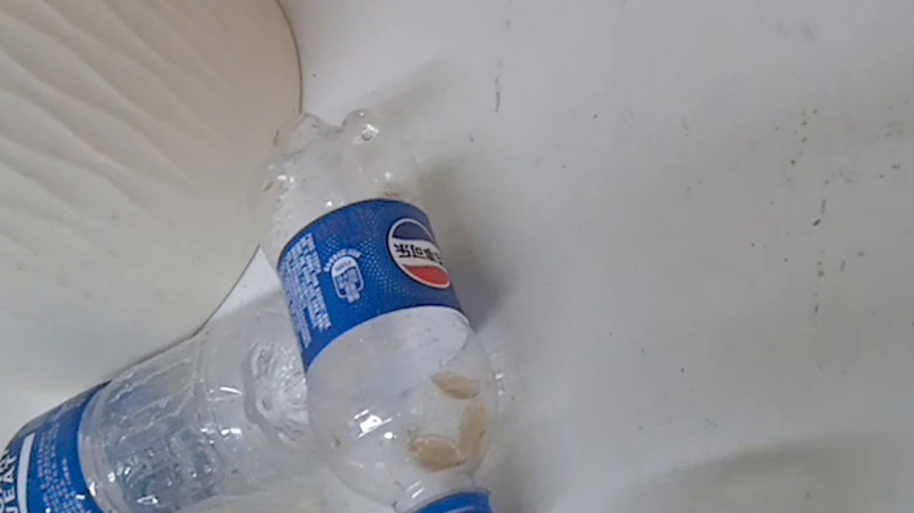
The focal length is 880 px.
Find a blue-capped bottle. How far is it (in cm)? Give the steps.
Pixel: (396, 361)
Endpoints: (305, 376), (464, 316)
Size in the image = √((464 − 305)² + (376 − 316)²) = 170 px
Physical size ≈ 5.4 cm
Distance from the camera = focal length × physical size / size in the image = 880 × 5.4 / 170 = 28.0 cm
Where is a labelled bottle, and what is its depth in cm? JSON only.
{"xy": [186, 432], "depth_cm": 29.5}
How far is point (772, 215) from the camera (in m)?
0.28
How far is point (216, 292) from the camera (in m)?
0.38
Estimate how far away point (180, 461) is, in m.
0.30
